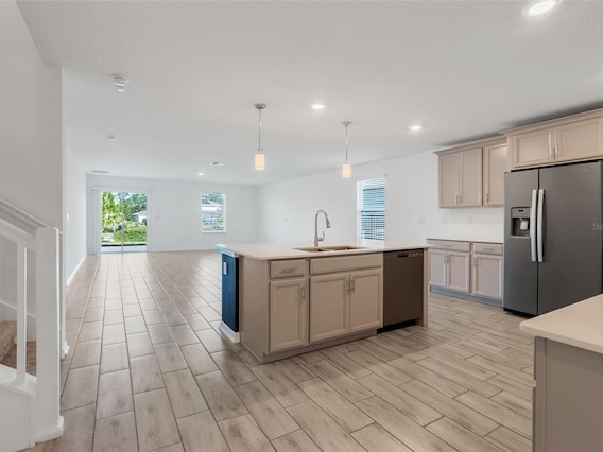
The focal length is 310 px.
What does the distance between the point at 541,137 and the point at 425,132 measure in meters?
1.31

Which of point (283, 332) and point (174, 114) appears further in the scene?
point (174, 114)

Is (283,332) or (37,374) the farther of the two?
(283,332)

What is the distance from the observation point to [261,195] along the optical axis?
11.7 metres

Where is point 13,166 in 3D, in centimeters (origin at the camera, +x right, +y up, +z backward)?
(-225, 47, -237)

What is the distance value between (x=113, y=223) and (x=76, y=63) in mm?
8403

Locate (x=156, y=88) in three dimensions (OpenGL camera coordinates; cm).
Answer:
(-139, 131, -295)

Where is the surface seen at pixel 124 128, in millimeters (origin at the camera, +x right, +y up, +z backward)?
(-2483, 1361, -4313)

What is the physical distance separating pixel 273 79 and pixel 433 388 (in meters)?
2.75

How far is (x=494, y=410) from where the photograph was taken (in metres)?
2.00

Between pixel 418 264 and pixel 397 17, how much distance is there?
2.46 m

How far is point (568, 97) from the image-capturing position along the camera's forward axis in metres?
3.19

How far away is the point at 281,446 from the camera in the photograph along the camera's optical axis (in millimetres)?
1643

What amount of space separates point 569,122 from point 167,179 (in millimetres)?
9665

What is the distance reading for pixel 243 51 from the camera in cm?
229

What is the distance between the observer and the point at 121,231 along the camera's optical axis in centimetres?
973

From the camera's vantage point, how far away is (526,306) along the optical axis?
3.88 meters

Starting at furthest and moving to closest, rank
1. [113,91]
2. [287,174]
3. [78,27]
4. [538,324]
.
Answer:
[287,174]
[113,91]
[78,27]
[538,324]

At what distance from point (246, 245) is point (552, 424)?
2.66 m

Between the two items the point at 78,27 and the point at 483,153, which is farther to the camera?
the point at 483,153

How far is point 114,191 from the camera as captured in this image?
30.9 ft

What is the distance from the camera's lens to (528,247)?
3876 mm

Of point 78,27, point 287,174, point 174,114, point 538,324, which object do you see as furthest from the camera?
point 287,174
